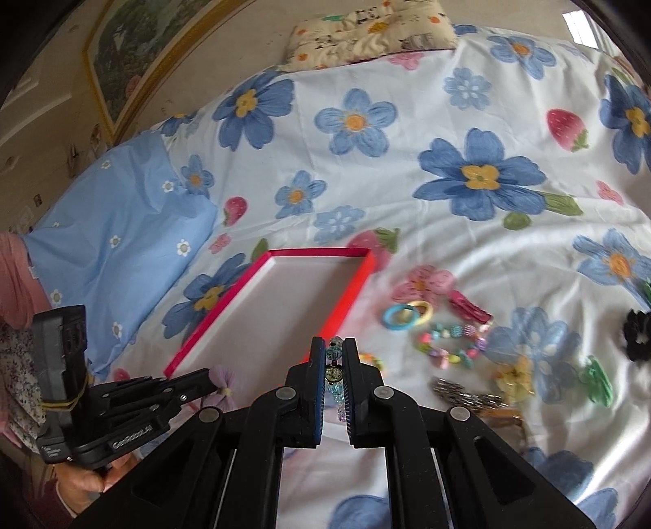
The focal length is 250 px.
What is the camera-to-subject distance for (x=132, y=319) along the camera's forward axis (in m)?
0.507

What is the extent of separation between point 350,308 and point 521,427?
0.225 m

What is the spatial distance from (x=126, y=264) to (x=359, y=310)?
689mm

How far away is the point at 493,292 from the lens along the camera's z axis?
239 millimetres

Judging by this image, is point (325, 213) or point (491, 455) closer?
point (491, 455)

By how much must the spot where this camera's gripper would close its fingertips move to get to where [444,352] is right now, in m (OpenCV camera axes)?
(0.107, 0.033, 0.085)

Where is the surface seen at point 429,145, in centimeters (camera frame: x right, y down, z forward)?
(21.1, -28.4, 45.0)

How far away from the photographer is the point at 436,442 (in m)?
0.062

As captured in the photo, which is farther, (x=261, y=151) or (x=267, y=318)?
(x=261, y=151)

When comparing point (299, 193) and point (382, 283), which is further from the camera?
point (299, 193)

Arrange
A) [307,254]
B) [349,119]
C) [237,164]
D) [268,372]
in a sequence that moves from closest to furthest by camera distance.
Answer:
1. [268,372]
2. [307,254]
3. [349,119]
4. [237,164]

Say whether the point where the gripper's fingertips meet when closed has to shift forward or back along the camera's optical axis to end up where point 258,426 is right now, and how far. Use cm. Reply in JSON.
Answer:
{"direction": "back", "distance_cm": 6.8}

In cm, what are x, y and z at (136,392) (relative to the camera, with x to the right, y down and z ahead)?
(-17.5, 10.2, 15.9)

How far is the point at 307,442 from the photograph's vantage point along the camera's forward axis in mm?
65

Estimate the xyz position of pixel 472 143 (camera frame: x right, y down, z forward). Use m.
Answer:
(0.303, -0.288, 0.411)

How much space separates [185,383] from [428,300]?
0.265 metres

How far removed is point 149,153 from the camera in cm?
67.7

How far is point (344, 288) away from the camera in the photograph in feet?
1.090

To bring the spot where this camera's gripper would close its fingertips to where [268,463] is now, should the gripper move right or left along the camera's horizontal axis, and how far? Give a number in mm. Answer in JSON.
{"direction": "left", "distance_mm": 16}

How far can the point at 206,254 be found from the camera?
65.0cm

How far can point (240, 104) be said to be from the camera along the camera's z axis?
1.692 ft

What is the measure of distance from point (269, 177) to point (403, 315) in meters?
0.523

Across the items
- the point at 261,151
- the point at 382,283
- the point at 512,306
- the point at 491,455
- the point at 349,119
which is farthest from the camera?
the point at 261,151

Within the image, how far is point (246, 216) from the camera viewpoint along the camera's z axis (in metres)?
0.677

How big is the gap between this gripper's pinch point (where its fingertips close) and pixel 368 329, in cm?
15.5

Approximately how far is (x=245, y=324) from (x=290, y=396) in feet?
0.986

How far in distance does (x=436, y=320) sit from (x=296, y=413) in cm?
21.9
